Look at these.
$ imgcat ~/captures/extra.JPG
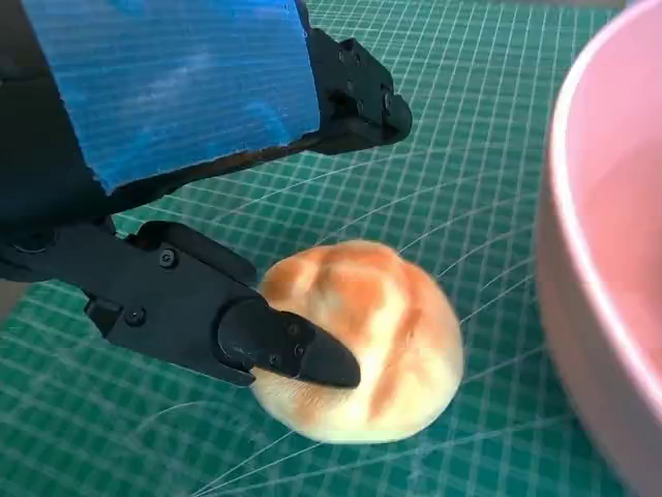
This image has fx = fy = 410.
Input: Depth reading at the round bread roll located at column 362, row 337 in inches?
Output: 5.3in.
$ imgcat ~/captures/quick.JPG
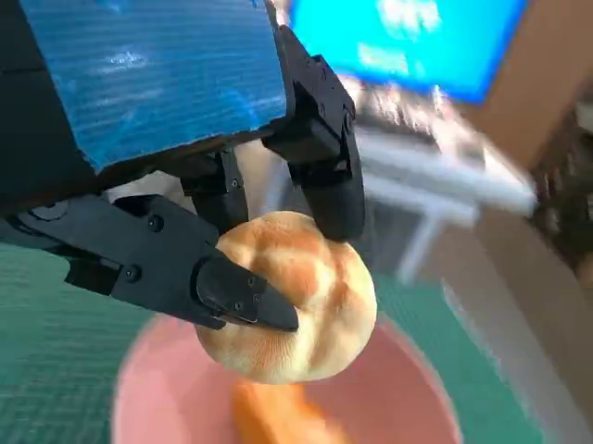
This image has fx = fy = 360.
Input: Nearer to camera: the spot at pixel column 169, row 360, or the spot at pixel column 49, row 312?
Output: The spot at pixel column 169, row 360.
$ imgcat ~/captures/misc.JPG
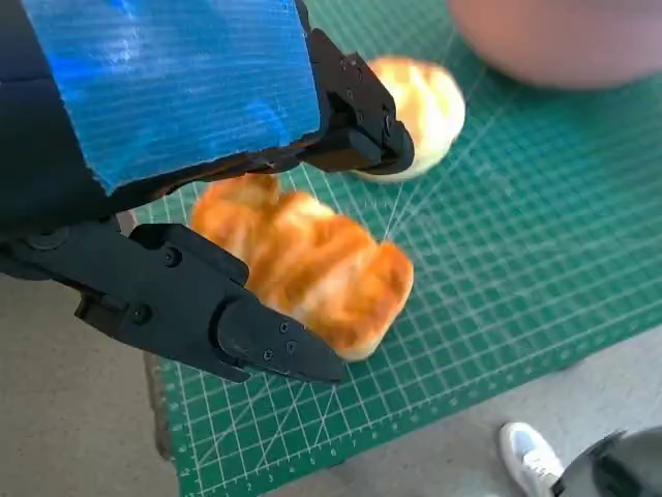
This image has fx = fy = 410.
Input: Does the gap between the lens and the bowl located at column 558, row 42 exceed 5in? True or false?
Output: True.
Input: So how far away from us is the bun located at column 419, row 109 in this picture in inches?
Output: 8.8in.
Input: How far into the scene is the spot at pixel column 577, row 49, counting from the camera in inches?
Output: 8.8in.
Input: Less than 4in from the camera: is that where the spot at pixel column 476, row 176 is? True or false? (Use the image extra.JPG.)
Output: False.
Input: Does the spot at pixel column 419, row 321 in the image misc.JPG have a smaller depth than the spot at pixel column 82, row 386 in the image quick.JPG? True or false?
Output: True.
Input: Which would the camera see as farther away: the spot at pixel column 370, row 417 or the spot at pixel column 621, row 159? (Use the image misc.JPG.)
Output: The spot at pixel column 621, row 159.
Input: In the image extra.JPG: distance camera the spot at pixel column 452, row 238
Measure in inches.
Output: 7.8in.
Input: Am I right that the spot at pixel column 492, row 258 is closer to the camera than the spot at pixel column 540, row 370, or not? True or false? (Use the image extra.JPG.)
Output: False.
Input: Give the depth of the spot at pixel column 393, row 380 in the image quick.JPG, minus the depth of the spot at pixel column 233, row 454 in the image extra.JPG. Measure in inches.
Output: 4.4in.
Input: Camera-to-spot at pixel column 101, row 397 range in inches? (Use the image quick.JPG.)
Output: 10.7in.
